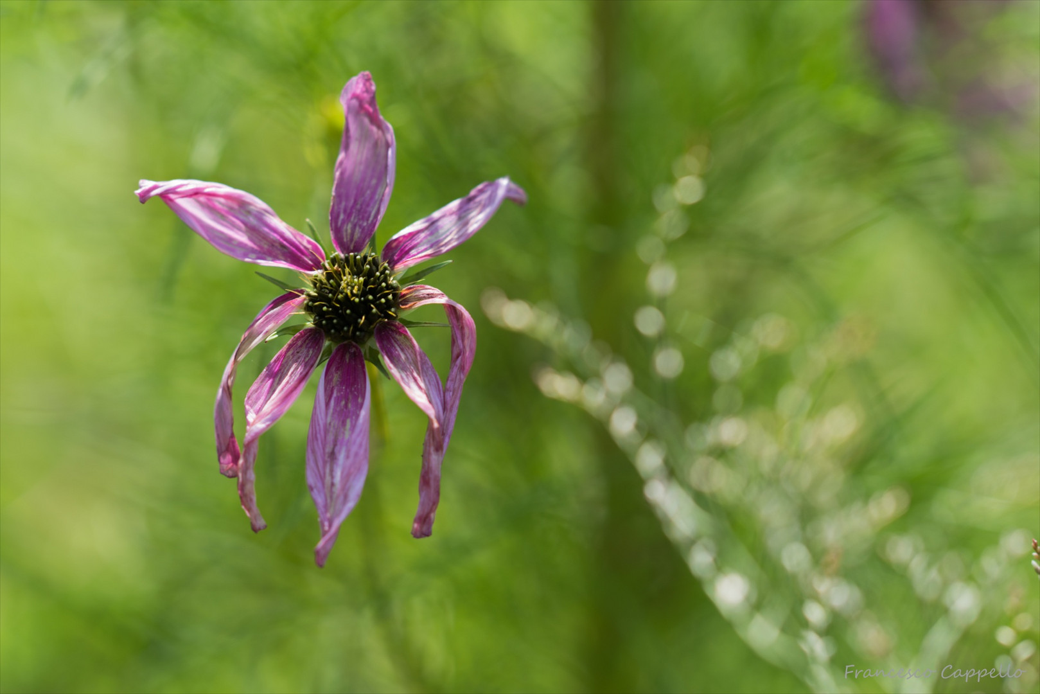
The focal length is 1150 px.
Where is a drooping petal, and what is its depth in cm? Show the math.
Pixel: (450, 398)
Opposite edges: (428, 536), (448, 299)
Size in the image = √((448 - 428)² + (536 - 299)²) = 238 px
Real size ≈ 2.8 cm
Depth = focal length · real size / size in the image = 1150 · 2.8 / 238 = 13.5 cm
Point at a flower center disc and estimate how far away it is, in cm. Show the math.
Pixel: (352, 297)
Opposite edges: (314, 324), (389, 267)
Size in the image = √((389 - 314)² + (324 - 267)²) = 94 px
Real size ≈ 1.3 cm
Depth = focal length · real size / size in the image = 1150 · 1.3 / 94 = 15.9 cm
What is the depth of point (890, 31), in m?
0.202
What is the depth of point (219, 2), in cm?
19.6
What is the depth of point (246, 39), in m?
0.201
